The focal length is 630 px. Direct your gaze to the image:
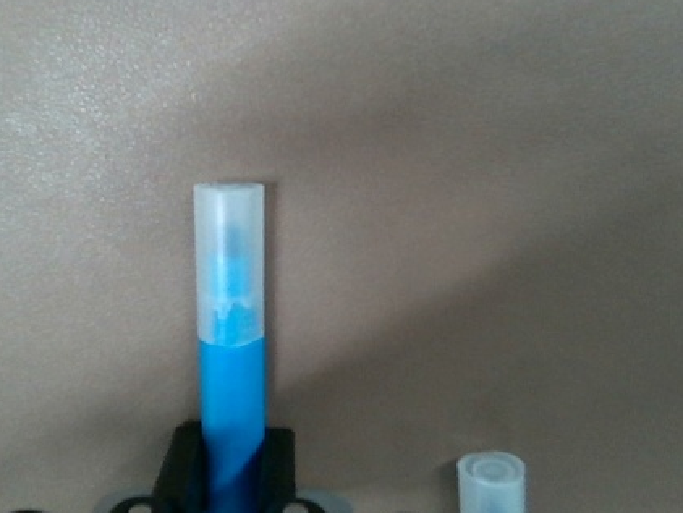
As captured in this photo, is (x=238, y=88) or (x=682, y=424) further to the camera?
(x=682, y=424)

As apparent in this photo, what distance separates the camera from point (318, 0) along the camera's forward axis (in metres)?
0.135

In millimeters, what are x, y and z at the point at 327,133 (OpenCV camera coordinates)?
(-3, -28, 142)

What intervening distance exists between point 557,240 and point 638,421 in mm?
51

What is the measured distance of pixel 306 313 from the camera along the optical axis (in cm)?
15.1

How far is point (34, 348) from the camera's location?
150mm

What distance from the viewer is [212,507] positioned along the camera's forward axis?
0.146 m

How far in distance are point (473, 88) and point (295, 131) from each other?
1.59 inches

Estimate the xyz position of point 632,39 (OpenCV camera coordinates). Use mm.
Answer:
(62, -47, 140)

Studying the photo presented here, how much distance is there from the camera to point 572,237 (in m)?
0.149

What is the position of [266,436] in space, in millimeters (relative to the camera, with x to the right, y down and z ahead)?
(-18, 43, 151)

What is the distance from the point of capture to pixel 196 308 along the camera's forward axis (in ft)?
0.469

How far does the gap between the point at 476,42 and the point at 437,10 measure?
0.011 metres

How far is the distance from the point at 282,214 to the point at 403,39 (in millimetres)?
47

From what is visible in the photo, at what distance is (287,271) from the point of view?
0.486ft

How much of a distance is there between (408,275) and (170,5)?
3.22 inches

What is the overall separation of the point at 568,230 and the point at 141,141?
0.100 meters

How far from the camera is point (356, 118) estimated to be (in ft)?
0.463

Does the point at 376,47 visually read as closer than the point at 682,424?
Yes

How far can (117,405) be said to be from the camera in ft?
0.505
